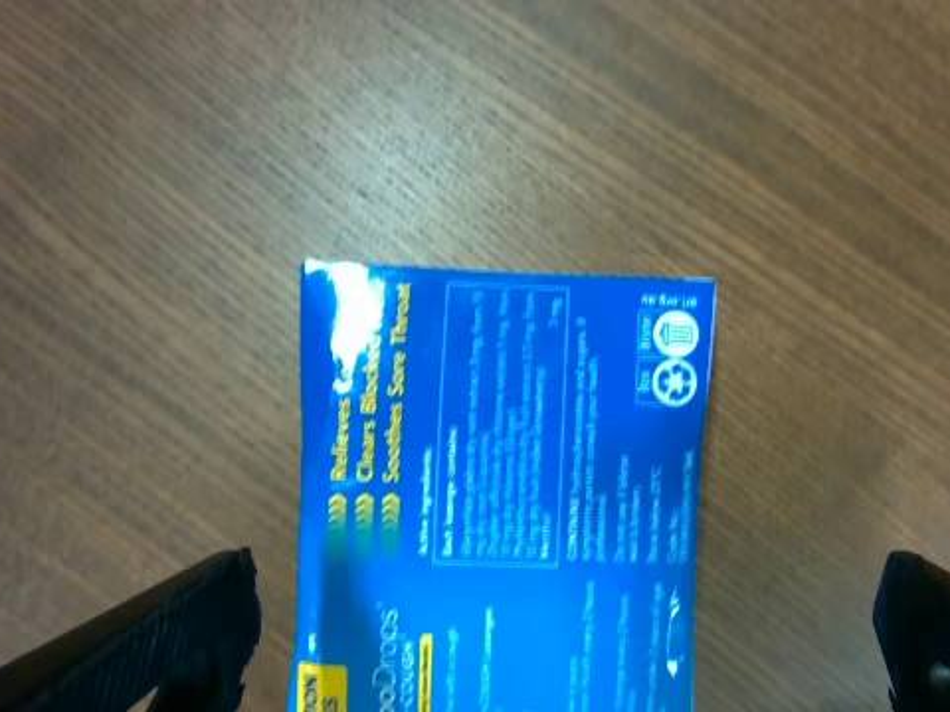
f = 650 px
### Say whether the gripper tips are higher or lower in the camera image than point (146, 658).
higher

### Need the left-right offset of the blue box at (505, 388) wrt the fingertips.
left: 0.6 in

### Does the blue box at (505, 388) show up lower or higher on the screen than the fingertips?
higher

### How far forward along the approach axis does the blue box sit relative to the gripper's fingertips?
about 2.4 in

